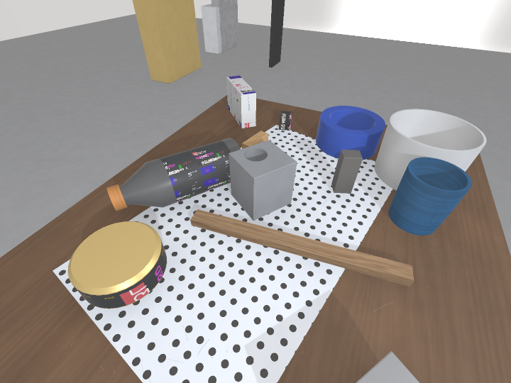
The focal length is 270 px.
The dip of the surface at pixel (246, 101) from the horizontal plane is 90 deg.
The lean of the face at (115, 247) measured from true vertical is 90 deg.
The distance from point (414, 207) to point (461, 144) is 166 mm.
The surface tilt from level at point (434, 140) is 87 deg.
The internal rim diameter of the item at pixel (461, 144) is 111 mm.
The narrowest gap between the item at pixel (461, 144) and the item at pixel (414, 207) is 9 mm.
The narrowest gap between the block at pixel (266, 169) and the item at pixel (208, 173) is 4 mm.
